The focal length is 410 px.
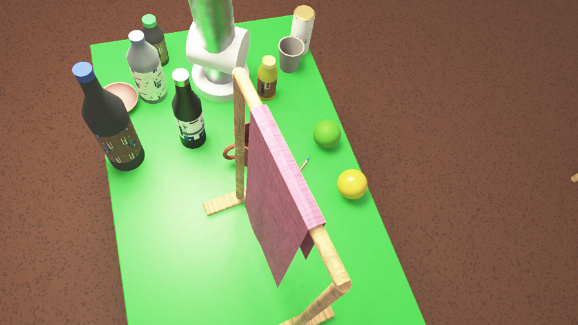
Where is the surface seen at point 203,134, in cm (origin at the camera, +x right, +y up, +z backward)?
(-19.4, 6.4, -93.5)

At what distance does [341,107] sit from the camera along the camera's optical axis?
186.7cm

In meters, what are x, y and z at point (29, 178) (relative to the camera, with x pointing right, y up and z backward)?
(-0.982, -0.062, -1.565)

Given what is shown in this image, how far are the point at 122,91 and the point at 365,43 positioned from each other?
4.543ft

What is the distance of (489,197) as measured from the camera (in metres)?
1.734

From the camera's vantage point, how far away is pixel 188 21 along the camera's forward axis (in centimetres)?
200.6

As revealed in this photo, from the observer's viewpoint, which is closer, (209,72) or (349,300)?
(349,300)

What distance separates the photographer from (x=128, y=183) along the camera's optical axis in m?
0.902

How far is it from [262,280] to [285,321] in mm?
92

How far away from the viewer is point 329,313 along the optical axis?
2.660 feet

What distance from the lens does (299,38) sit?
1.052 meters

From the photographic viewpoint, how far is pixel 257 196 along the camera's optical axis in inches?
24.58

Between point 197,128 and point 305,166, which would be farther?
point 305,166

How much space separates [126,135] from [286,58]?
0.431 m

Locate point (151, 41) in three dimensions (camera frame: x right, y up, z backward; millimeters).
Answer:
(-324, 284, -970)

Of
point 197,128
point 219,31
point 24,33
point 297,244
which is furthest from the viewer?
point 24,33

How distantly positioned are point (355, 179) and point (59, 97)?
143.3 cm

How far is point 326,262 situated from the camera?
0.428m

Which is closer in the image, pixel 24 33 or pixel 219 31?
pixel 219 31

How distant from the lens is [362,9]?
7.110ft

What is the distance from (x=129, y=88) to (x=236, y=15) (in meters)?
1.206

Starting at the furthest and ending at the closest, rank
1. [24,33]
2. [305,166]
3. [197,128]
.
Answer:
[24,33] > [305,166] > [197,128]

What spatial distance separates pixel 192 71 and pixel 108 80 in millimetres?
210
